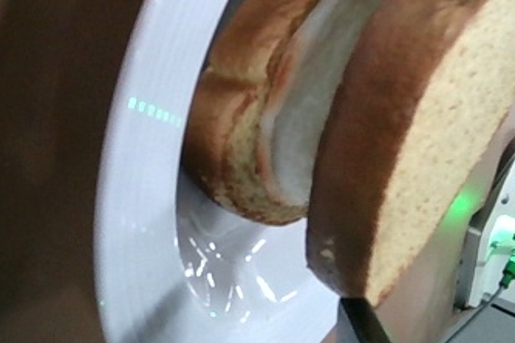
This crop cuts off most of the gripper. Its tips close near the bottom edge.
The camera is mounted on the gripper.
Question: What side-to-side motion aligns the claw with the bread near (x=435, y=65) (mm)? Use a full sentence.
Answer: Compared with the fingertips, the bread near (x=435, y=65) sits off to the side by 62mm to the right.

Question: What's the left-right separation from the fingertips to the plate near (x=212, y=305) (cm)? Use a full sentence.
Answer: Laterally, the plate near (x=212, y=305) lies away from the gripper tips by 1.5cm to the right.

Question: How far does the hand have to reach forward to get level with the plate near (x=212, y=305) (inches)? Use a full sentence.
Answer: The approach depth from the fingertips to the plate near (x=212, y=305) is about 0.8in.

